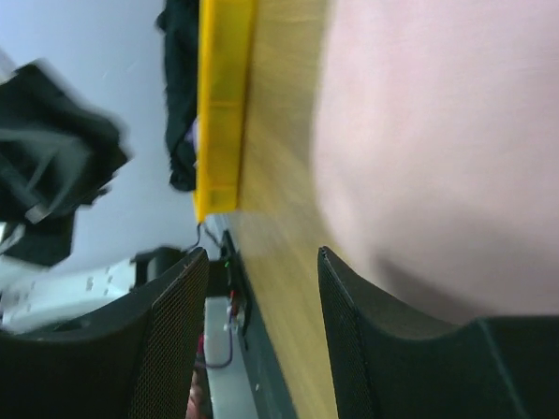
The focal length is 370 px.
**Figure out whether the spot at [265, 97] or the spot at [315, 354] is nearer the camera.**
spot at [315, 354]

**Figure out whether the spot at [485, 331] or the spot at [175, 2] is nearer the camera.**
spot at [485, 331]

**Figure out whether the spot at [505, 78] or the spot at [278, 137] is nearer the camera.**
spot at [505, 78]

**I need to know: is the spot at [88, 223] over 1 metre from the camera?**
no

